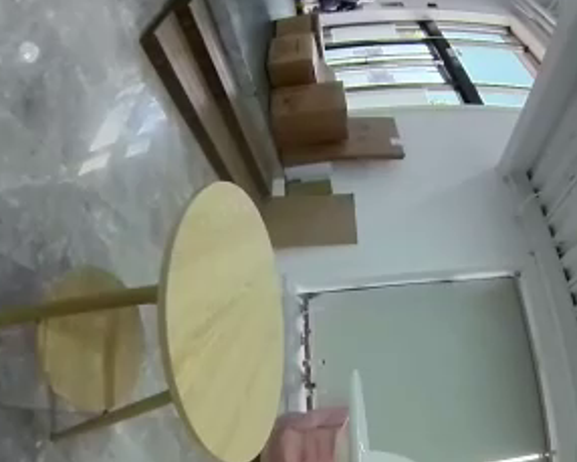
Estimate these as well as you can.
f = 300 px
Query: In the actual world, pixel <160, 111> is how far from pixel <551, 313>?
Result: 3.07 m
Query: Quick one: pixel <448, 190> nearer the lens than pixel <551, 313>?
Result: Nope
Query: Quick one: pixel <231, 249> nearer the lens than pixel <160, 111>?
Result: Yep
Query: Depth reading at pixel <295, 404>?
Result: 2.03 m
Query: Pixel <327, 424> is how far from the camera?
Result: 1.83 m
